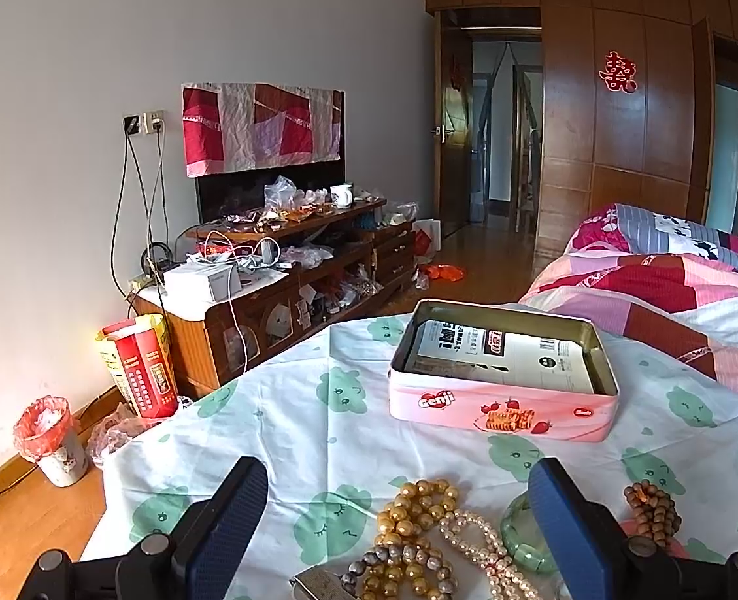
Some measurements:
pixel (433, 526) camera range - 0.223 m.
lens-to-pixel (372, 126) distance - 2.378 m.
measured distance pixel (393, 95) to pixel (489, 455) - 2.717 m.
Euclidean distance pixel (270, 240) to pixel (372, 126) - 1.479 m.
